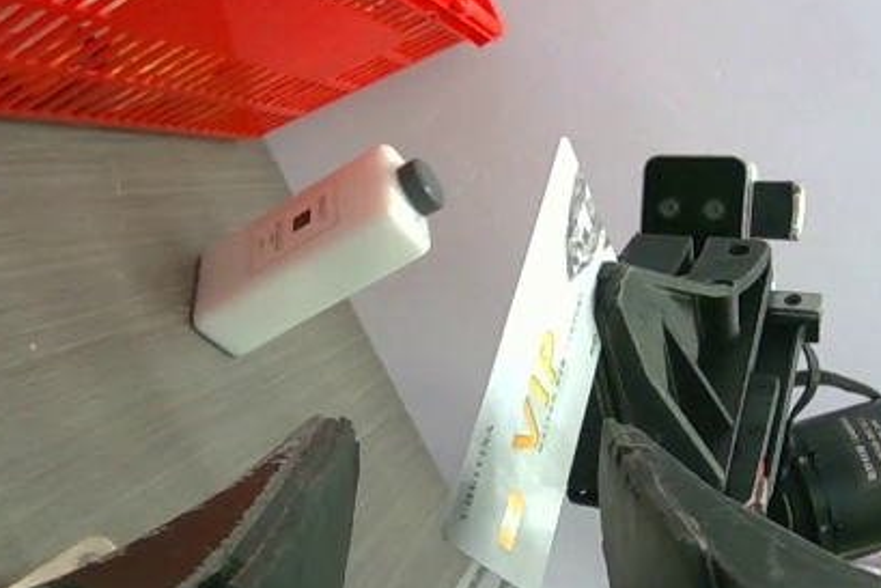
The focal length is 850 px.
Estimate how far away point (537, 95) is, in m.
0.737
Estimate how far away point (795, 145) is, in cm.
69.7
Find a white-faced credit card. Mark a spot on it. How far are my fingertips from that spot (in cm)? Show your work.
Where the fingertips would meet: pixel (474, 442), depth ≈ 14.9 cm
White-faced credit card: pixel (507, 496), depth ≈ 16.4 cm
Forward = object depth − fingertip depth = 16.4 − 14.9 = 1.5 cm
Right of the fingertips ≈ 0.6 cm
Down from the fingertips ≈ 1.2 cm
Straight-line distance = √(forward² + right² + down²) = √(1.5² + 0.6² + 1.2²) = 2.0 cm
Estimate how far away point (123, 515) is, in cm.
42.9
